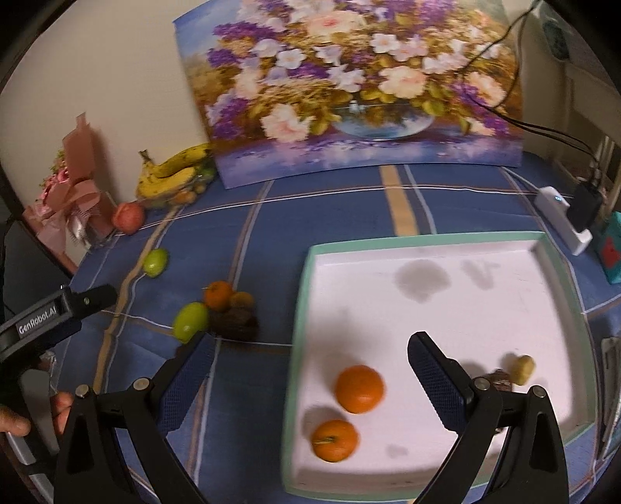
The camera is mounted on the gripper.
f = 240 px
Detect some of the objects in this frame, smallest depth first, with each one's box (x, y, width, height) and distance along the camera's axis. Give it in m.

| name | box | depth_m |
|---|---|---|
| orange fruit | [311, 419, 48, 44] | 0.131 |
| orange fruit | [335, 365, 49, 49] | 0.148 |
| white tray | [282, 232, 315, 269] | 0.187 |
| green fruit | [173, 302, 36, 42] | 0.226 |
| orange fruit | [230, 292, 24, 17] | 0.238 |
| orange fruit | [203, 281, 31, 31] | 0.242 |
| green fruit | [143, 248, 25, 30] | 0.313 |
| yellow banana | [149, 143, 61, 35] | 0.392 |
| red apple | [112, 202, 33, 33] | 0.419 |
| yellow banana | [136, 167, 60, 31] | 0.419 |
| green fruit | [200, 167, 17, 16] | 0.449 |

